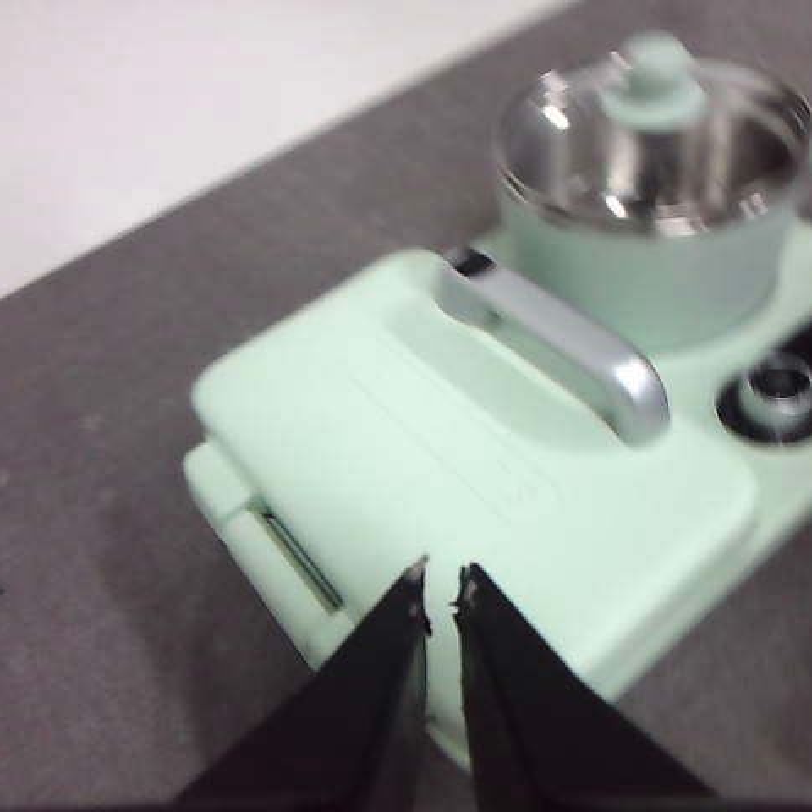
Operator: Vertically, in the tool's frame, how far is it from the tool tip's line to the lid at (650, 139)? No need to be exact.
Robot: 6 cm up
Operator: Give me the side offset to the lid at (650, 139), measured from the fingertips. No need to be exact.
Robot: 10 cm right
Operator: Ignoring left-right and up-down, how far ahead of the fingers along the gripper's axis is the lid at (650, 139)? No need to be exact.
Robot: around 31 cm
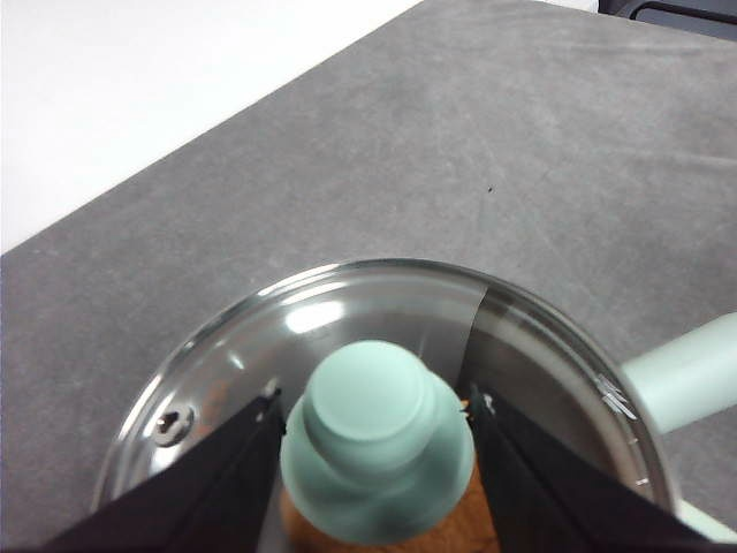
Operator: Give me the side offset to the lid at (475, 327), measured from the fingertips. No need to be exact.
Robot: 4 cm right
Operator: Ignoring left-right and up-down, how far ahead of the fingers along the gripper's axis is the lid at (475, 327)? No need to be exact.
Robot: around 7 cm
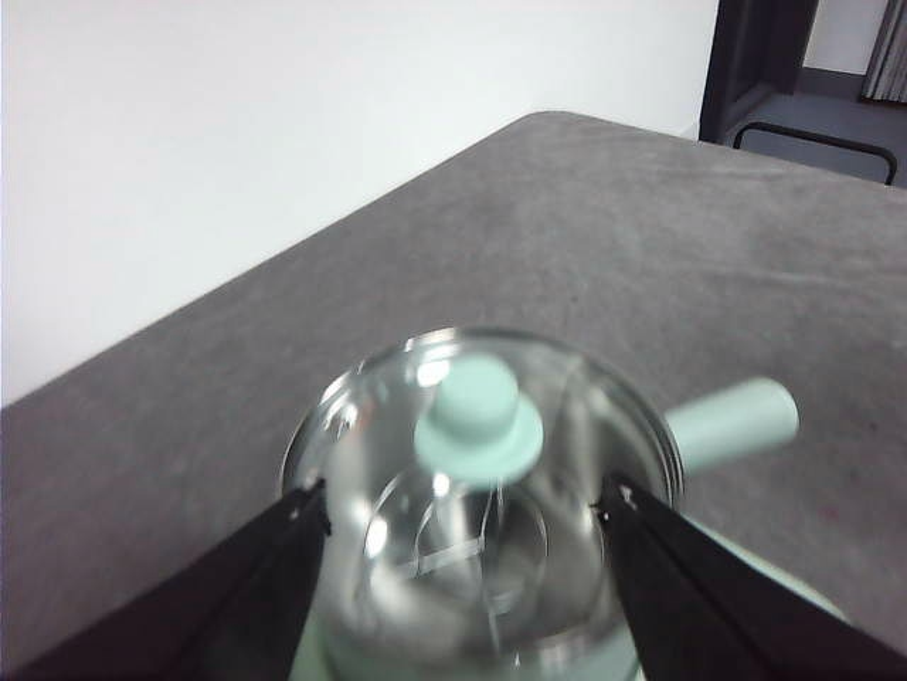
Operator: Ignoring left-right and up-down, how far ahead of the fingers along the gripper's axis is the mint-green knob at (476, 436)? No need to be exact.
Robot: around 10 cm
